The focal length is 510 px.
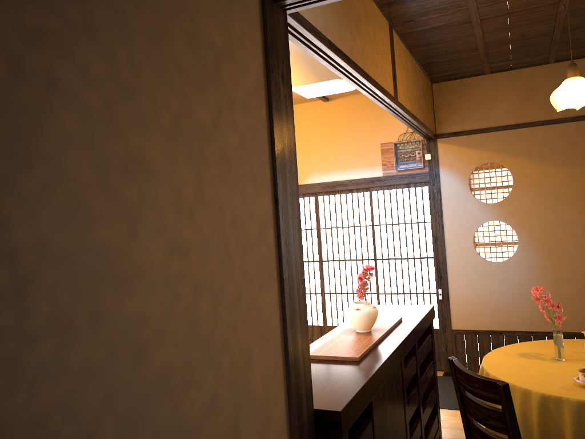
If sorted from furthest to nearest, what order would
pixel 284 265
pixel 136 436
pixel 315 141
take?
1. pixel 315 141
2. pixel 284 265
3. pixel 136 436

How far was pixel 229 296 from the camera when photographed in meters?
1.41

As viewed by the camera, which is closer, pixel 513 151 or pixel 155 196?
pixel 155 196

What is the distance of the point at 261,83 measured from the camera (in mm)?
1701

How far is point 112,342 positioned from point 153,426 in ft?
0.76

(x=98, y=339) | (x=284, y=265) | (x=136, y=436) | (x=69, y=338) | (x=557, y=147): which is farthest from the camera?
(x=557, y=147)

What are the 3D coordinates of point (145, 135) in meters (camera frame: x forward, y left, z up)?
(1.14, 0.33, 0.16)

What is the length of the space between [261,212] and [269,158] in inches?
8.0

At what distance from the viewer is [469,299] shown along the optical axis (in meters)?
5.22

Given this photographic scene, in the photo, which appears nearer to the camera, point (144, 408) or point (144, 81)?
point (144, 408)

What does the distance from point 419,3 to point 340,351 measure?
229cm

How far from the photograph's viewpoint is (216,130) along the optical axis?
142 centimetres

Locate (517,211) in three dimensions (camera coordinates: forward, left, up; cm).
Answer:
(504, -224, -6)

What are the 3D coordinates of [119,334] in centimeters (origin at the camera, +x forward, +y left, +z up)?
(102, 35, -26)

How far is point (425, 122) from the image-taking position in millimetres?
4792

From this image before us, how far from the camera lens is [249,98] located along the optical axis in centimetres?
161

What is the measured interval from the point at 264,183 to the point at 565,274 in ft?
14.0

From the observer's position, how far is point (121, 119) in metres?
1.08

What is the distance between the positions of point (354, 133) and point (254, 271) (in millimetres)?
4376

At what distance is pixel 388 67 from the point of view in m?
3.48

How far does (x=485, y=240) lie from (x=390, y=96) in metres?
13.0

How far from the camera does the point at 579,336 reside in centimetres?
481

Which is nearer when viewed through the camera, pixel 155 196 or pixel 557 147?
pixel 155 196
